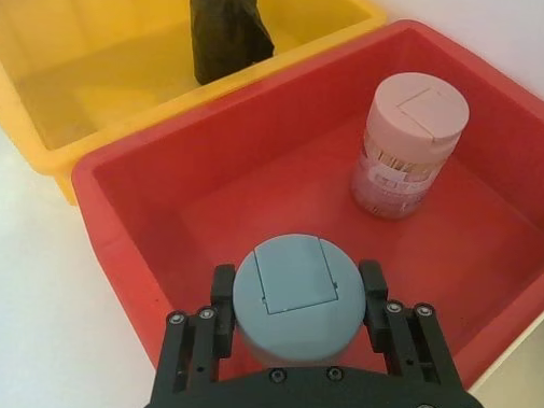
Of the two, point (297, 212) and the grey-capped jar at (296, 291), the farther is point (297, 212).
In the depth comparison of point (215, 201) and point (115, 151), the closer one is point (115, 151).
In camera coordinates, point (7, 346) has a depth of two hundred thirty millimetres.
